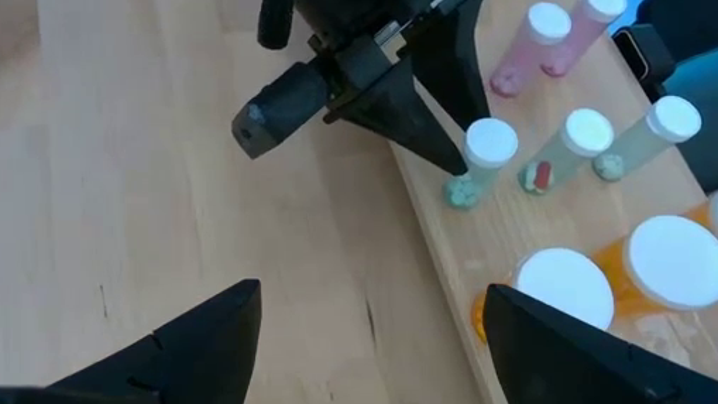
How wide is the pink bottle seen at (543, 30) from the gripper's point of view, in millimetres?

22

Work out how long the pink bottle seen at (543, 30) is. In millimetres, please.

65

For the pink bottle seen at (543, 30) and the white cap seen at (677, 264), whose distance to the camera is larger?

pink bottle

